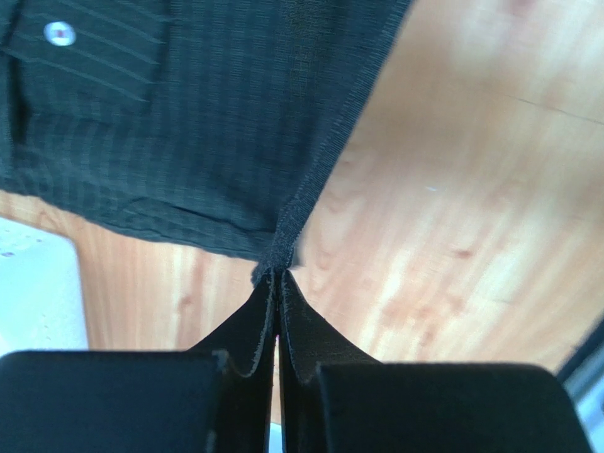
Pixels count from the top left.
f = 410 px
[request] Depth of the spot at pixel <229, 106> from the viewer?
(A) 0.351 metres (B) 0.212 metres
[reply] B
[request] what's the real distance the spot at pixel <229, 106> to the spot at pixel <24, 83>
(A) 0.059 metres (B) 0.248 metres (C) 0.121 metres
[reply] C
[request] Compare the spot at pixel <352, 61> with the spot at pixel <425, 403>: which one is closer to the camera?
(A) the spot at pixel <352, 61> (B) the spot at pixel <425, 403>
[reply] B
[request] If I'm looking through this camera, how far away is the spot at pixel <87, 152>?
(A) 0.425 metres (B) 0.231 metres (C) 0.784 metres (D) 0.125 metres
[reply] B
[request] I want to know how far the spot at pixel <24, 83> is from the camera.
(A) 1.624 metres (B) 0.222 metres (C) 0.431 metres (D) 0.837 metres
[reply] B
[request] Is the spot at pixel <4, 333> in excess of 0.4 metres from the lens?
(A) Yes (B) No
[reply] B
[request] At what distance from the camera does the spot at pixel <131, 119> appear?
(A) 0.461 metres (B) 0.230 metres (C) 0.325 metres
[reply] B
